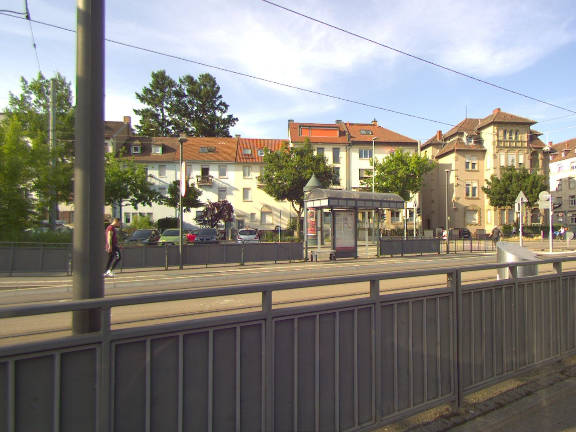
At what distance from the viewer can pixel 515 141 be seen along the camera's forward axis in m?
48.9

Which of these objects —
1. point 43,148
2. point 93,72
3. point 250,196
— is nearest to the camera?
point 93,72

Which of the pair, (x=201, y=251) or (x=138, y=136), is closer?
(x=201, y=251)

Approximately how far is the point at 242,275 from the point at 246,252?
3.42m

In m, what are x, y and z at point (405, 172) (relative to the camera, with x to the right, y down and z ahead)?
(13.07, -4.64, 38.81)

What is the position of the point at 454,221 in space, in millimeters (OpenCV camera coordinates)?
(24083, 751, 50196)

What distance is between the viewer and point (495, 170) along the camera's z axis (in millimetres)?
48735

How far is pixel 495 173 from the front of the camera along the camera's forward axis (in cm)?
4866

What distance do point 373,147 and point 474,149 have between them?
15254 mm

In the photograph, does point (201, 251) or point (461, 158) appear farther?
point (461, 158)

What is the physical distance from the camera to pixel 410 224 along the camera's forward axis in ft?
156

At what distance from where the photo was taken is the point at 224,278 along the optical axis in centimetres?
1050

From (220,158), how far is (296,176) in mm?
15610

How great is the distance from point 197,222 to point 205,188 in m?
4.48

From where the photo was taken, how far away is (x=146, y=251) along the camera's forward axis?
12503mm

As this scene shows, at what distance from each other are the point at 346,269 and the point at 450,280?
3719mm

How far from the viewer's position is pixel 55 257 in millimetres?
11332

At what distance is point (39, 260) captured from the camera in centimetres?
1115

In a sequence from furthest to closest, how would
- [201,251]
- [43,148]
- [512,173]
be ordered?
1. [512,173]
2. [43,148]
3. [201,251]

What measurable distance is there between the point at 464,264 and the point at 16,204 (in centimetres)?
2264

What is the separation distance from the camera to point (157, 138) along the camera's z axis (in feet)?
162

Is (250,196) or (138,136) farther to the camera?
(138,136)

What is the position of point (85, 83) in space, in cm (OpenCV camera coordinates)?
(-77, -48, 139)
